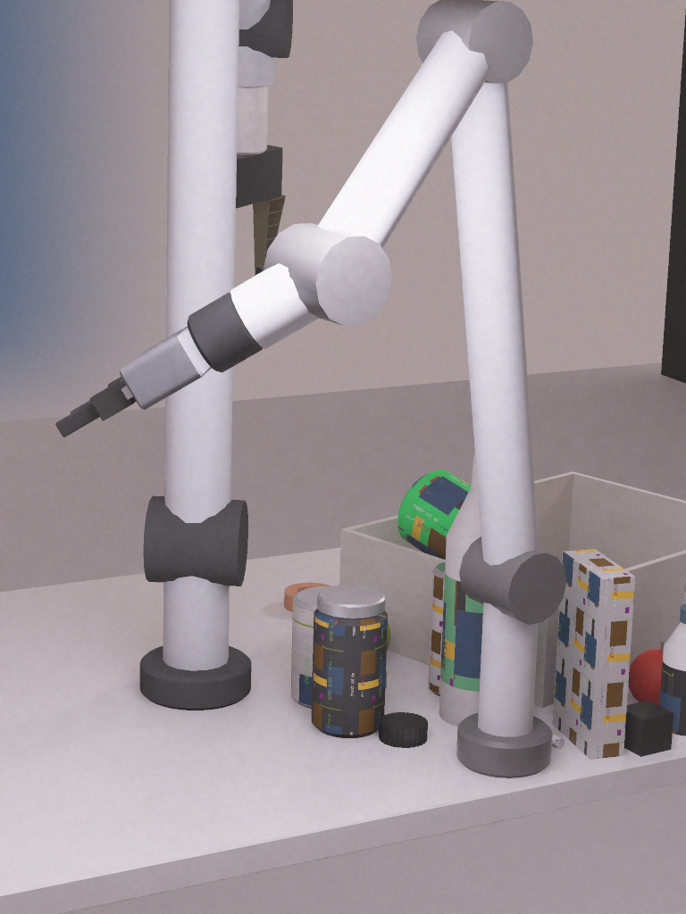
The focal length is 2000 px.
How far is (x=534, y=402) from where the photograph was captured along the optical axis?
7138mm

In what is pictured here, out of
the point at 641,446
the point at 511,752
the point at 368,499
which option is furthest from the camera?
the point at 641,446

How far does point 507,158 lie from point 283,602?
0.79 metres

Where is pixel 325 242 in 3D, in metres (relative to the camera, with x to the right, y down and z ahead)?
(-0.013, -0.159, 1.481)

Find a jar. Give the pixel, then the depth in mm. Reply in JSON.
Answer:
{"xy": [349, 660], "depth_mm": 1917}

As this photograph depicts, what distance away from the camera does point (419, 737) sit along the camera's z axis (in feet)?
6.32

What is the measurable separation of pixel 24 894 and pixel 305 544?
377.3 centimetres

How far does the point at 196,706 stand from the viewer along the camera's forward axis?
199.8 centimetres

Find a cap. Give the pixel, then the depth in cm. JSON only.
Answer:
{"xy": [403, 729], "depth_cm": 192.1}

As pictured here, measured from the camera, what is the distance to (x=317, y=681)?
1941mm

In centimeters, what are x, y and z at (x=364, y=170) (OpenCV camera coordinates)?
(1.7, -22.2, 155.5)

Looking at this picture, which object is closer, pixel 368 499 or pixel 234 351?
pixel 234 351

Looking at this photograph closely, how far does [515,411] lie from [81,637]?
65.7cm

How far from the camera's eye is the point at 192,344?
1508 millimetres

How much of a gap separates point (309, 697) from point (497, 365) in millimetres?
441

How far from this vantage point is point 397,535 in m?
2.27

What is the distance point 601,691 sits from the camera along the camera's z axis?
1.89 metres

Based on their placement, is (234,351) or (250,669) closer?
(234,351)

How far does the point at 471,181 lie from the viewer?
1710mm
